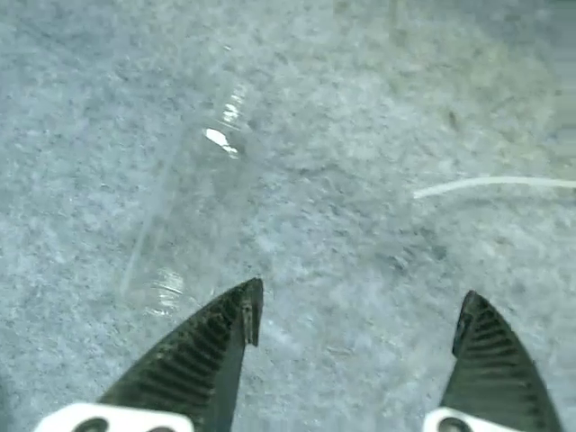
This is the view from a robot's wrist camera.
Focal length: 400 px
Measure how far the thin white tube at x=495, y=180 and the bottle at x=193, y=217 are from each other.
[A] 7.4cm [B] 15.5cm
B
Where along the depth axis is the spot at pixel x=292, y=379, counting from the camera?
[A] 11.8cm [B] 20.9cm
B
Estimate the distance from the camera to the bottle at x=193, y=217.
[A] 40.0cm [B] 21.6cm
B
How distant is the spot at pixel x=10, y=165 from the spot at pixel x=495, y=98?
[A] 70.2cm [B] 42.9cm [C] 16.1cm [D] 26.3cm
D
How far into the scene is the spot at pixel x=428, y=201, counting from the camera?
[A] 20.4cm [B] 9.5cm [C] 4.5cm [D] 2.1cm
A
